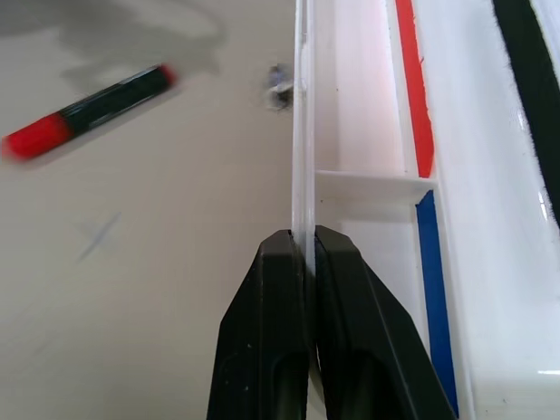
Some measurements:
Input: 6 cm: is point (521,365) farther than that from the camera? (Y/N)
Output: Y
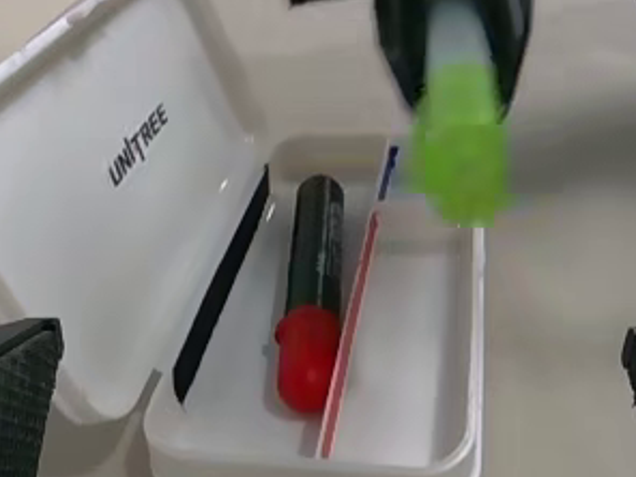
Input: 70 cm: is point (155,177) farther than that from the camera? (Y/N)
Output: N
